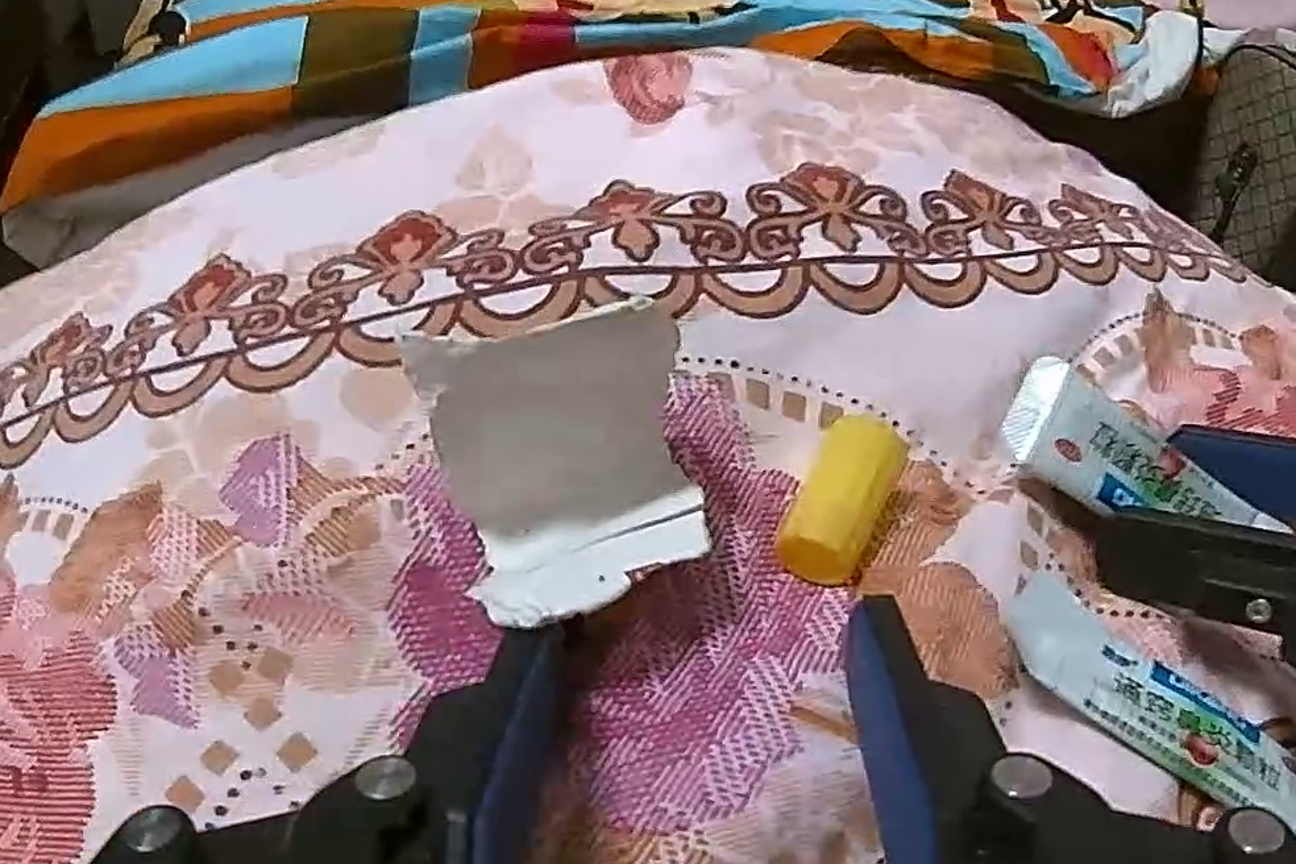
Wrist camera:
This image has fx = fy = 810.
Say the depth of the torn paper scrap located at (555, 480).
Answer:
12.3 centimeters
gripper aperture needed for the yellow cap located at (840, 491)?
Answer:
1.4 centimeters
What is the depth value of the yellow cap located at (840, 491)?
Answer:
13.5 centimeters
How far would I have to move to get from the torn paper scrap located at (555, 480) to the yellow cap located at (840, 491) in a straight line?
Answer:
4.8 centimeters
